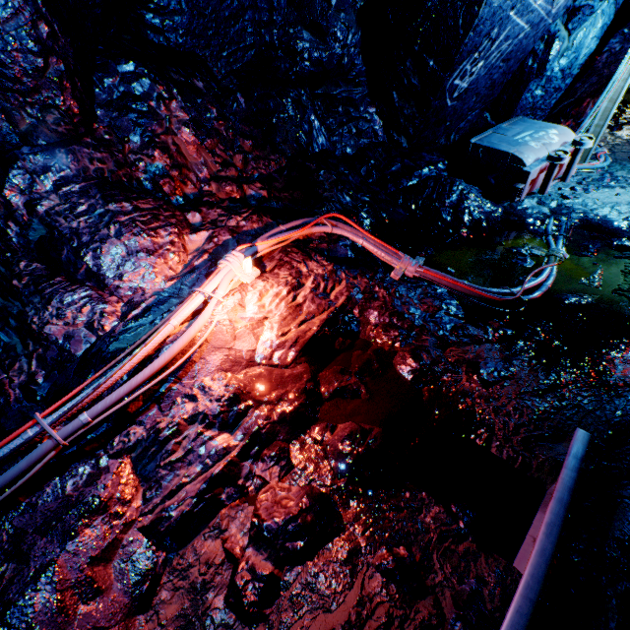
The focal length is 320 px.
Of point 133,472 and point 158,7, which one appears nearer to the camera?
point 133,472

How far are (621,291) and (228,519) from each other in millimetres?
4210

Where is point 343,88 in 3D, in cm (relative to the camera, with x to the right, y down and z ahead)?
(40, -324, 450)

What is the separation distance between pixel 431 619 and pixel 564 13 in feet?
23.8

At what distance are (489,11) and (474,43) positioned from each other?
360 mm

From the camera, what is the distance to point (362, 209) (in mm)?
4395

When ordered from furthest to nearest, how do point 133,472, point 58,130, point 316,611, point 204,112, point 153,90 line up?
point 204,112 → point 153,90 → point 58,130 → point 133,472 → point 316,611

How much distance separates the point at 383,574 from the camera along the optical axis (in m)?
1.63

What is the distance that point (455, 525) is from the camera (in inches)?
72.3

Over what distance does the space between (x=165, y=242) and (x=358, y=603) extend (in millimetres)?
3105

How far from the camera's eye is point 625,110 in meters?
8.38

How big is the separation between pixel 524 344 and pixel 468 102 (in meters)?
4.62

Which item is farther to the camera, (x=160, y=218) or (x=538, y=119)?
(x=538, y=119)

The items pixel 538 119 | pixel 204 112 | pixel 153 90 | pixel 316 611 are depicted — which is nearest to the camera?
pixel 316 611

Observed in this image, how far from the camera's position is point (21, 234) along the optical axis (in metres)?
2.83

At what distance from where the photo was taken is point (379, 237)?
173 inches

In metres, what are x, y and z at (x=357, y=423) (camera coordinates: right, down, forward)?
(0.32, 0.81, 2.36)

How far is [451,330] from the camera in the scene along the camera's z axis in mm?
2986

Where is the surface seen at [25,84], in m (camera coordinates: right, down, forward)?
(-2.38, -1.90, 2.59)

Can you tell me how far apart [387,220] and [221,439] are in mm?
3530

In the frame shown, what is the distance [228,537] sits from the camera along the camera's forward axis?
1854 millimetres

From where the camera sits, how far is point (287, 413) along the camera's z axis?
239 cm

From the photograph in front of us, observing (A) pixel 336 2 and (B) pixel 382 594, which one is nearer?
(B) pixel 382 594
